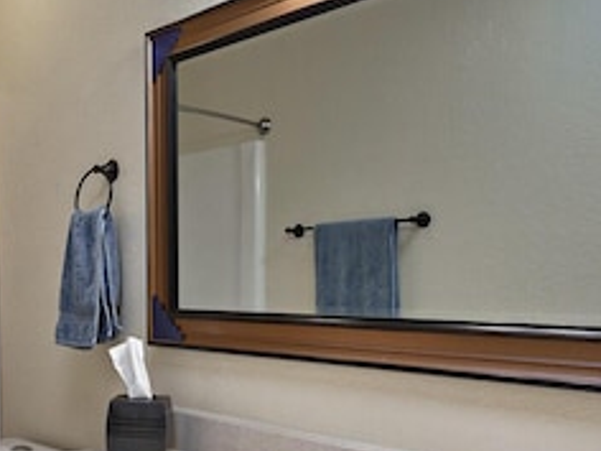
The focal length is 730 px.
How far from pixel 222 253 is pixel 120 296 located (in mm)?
372

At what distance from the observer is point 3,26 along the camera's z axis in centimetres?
241

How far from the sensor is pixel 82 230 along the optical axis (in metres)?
1.90

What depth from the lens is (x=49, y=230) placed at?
2.19 meters

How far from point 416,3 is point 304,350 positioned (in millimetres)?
694

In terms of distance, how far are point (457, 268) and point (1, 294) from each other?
1612 millimetres

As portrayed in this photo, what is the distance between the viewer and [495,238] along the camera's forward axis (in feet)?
4.41

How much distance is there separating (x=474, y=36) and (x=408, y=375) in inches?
24.0

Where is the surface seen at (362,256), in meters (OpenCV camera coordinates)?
(0.11, 0.07, 1.50)

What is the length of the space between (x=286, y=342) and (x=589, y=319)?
582 mm

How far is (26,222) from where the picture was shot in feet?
7.46

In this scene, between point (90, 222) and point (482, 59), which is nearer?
point (482, 59)

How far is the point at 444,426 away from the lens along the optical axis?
1350 mm

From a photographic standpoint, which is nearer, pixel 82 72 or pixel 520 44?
pixel 520 44

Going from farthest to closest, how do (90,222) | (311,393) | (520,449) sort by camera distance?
(90,222) > (311,393) > (520,449)

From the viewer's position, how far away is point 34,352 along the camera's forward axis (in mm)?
2193

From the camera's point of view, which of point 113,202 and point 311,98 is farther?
point 113,202

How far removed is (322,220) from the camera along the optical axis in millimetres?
1573

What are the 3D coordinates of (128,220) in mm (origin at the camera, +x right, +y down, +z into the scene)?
(-467, -13, 1915)

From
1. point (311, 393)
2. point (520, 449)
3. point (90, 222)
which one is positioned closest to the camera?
point (520, 449)

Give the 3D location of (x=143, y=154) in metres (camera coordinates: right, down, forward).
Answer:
(-0.42, -0.18, 1.89)

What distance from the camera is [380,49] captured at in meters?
1.52

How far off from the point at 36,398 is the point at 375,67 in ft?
4.71
